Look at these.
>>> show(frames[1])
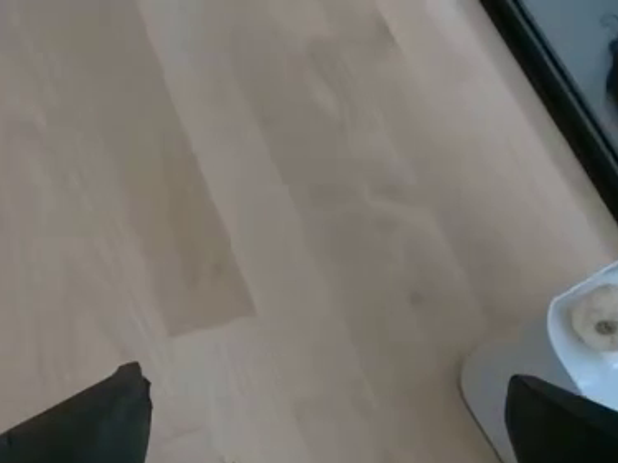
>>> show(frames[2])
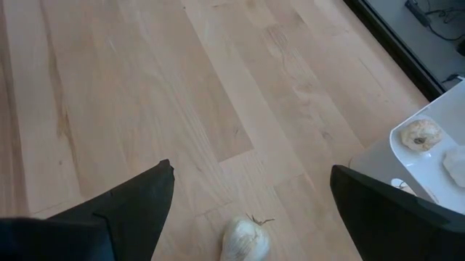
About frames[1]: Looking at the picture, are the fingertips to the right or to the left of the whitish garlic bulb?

left

